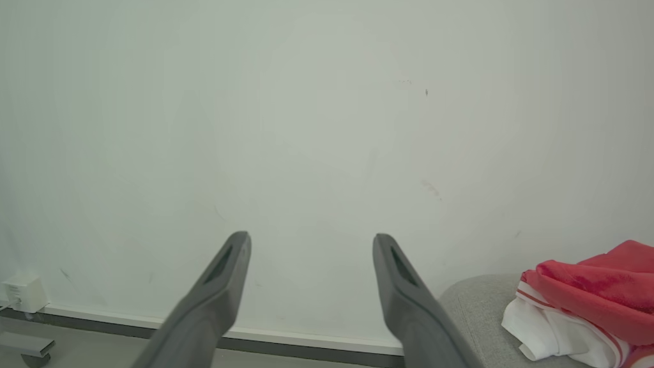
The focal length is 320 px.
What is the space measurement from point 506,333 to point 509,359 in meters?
0.04

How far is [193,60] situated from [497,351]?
2.097ft

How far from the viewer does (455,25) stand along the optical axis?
0.50m

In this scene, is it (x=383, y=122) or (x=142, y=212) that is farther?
(x=142, y=212)

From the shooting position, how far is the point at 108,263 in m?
0.73

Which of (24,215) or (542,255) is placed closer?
(542,255)

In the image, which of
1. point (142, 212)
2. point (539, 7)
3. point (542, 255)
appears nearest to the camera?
point (539, 7)

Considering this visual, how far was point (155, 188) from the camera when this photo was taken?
0.65 m

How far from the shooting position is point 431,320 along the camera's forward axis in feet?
0.23

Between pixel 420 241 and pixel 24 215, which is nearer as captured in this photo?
pixel 420 241

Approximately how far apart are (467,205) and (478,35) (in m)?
0.27

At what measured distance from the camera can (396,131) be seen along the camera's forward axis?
555 millimetres

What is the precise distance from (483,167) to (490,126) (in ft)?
0.22

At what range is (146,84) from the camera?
0.60 m

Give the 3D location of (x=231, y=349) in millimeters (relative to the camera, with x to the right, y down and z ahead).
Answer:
(-245, 417, 733)

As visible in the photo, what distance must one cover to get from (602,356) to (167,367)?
0.35m

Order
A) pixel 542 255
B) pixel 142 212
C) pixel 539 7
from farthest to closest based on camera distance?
pixel 142 212, pixel 542 255, pixel 539 7

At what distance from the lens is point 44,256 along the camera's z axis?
0.75 metres

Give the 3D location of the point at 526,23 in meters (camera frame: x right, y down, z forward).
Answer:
(0.293, -0.235, 0.488)

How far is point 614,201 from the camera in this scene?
20.64 inches

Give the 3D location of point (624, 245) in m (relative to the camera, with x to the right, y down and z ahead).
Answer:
(0.306, 0.062, 0.314)

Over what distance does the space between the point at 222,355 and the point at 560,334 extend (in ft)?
2.32

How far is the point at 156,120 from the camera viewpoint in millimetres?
614
